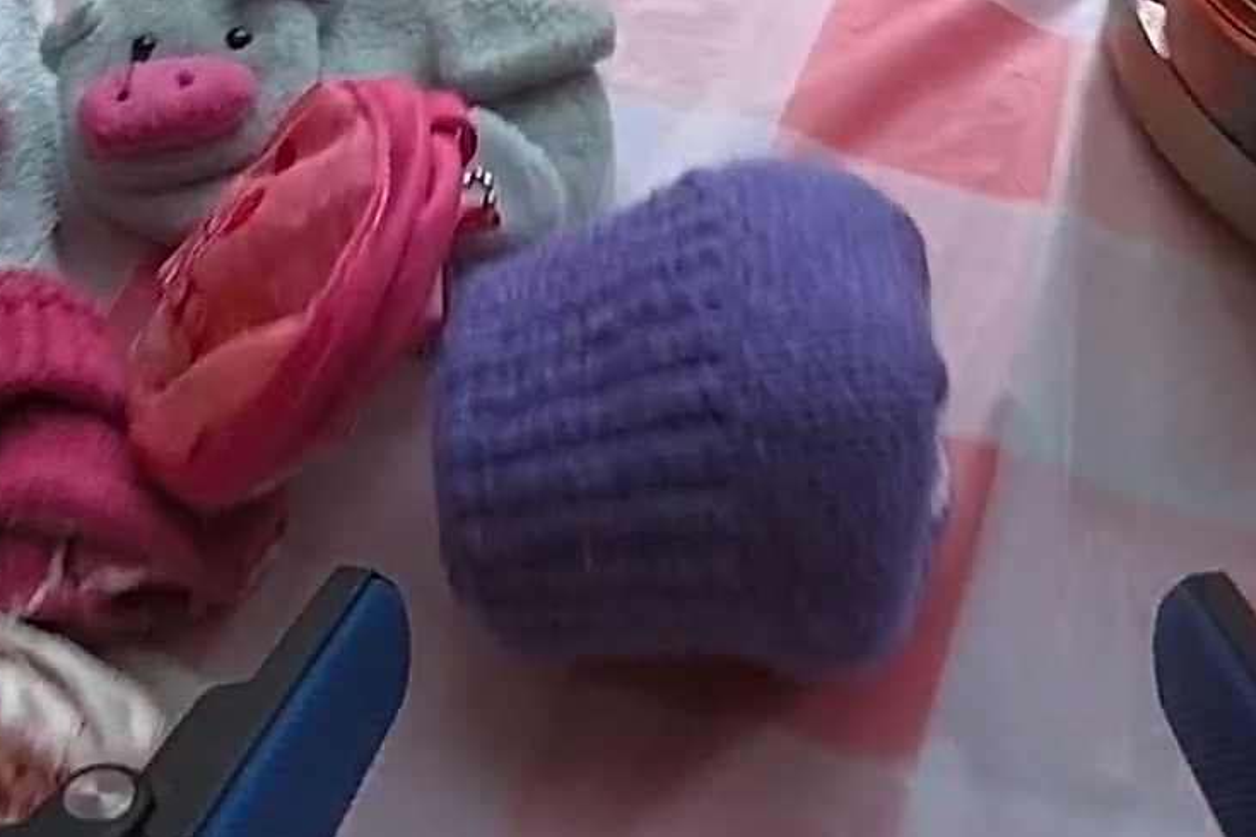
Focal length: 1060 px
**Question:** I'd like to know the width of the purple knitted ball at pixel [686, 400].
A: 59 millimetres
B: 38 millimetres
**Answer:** A

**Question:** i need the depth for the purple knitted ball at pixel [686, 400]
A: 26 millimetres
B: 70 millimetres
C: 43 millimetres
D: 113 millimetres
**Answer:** D

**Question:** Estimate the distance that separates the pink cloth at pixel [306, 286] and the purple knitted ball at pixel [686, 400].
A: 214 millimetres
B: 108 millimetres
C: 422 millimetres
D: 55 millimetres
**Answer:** D

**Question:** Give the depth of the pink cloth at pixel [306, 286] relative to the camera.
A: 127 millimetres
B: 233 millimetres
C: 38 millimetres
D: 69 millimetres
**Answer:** A

